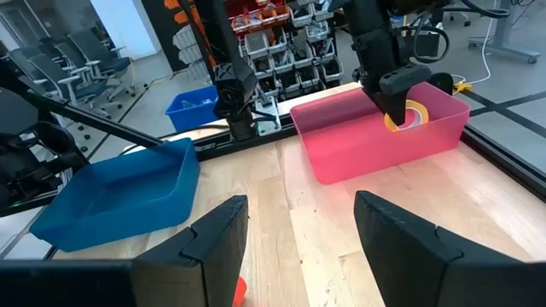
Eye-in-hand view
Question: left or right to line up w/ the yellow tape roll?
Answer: right

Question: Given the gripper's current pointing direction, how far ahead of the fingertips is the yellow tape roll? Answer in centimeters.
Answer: 34.8

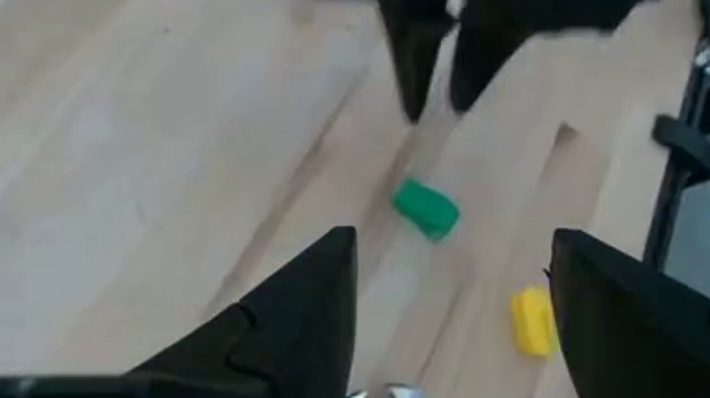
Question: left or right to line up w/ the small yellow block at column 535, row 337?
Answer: right

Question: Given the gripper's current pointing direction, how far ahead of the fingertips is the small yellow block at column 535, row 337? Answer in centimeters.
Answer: 19.6

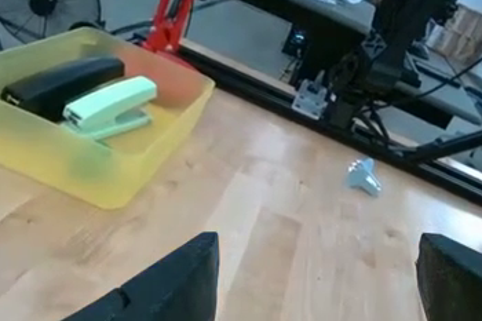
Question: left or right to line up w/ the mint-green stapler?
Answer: left

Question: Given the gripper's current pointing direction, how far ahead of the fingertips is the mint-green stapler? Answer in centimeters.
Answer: 38.3

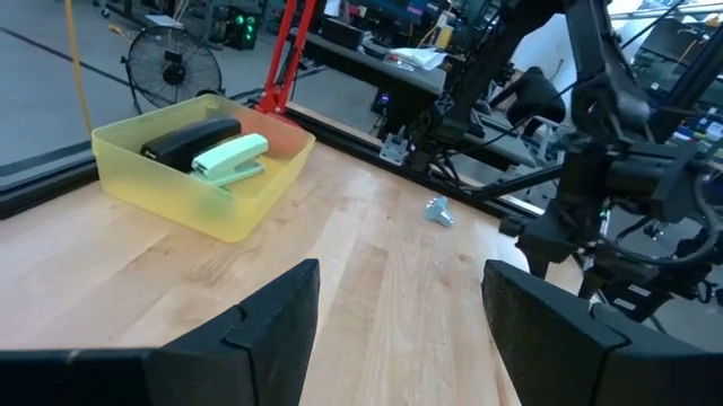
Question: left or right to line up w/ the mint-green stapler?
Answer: left

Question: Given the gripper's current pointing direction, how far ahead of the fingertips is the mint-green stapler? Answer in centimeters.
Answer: 37.4

